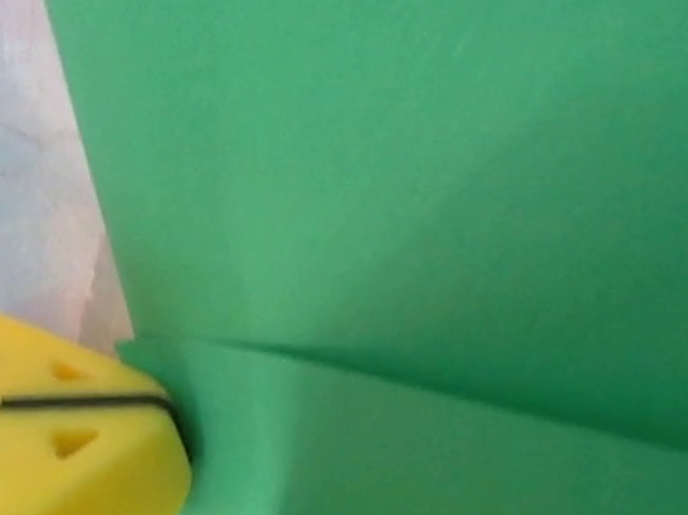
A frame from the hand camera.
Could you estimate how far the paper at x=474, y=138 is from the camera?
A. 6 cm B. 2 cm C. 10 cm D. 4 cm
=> A.
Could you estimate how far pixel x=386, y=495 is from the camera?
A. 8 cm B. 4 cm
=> A.
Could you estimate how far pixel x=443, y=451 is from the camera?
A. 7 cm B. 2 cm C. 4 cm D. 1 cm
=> A.
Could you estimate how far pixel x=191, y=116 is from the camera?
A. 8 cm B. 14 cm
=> A.
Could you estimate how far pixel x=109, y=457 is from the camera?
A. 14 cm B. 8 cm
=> B.
